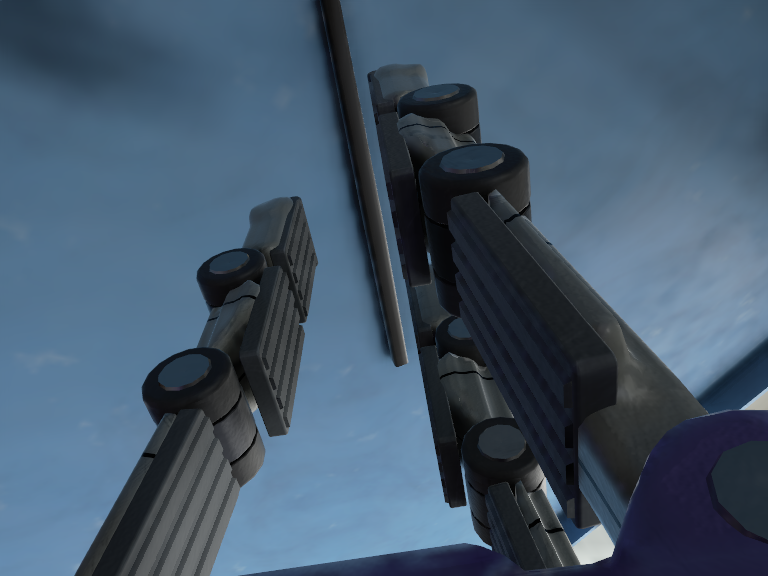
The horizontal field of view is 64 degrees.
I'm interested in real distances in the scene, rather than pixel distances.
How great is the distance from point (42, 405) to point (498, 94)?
21.5 cm

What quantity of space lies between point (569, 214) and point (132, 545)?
0.25 meters

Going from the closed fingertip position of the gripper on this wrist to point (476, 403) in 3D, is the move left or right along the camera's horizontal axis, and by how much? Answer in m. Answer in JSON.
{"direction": "right", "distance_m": 0.026}

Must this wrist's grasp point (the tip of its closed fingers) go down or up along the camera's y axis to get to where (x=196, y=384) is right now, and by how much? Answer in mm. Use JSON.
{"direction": "down", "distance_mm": 22}

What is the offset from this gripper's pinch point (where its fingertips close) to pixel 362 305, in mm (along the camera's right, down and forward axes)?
(-2, 15, 127)

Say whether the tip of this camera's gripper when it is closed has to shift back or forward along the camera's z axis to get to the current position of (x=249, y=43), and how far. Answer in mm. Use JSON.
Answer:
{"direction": "forward", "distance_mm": 37}

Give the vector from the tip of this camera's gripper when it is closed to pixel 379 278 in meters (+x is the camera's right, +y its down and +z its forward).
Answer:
(0.006, 0.003, 0.110)

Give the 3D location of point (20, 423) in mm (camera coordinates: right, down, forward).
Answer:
(-147, 55, 249)

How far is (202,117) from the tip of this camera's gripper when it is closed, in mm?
82

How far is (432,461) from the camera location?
0.39 metres

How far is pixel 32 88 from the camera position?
17.1 cm

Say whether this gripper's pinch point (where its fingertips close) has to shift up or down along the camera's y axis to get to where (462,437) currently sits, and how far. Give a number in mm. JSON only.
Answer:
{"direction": "down", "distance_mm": 38}

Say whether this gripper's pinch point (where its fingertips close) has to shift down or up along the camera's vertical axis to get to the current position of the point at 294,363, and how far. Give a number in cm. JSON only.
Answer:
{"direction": "down", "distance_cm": 2.2}

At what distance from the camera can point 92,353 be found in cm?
23.9

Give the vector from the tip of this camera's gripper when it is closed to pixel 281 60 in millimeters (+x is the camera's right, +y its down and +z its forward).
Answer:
(-24, -63, 44)

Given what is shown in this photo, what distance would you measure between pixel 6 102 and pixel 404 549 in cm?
39.8

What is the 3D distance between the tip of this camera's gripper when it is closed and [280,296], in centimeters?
3.0

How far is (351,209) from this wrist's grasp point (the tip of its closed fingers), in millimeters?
93

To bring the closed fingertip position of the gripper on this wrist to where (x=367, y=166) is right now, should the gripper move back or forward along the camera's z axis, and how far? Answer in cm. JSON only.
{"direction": "forward", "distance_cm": 7.2}

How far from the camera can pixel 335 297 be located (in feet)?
0.87
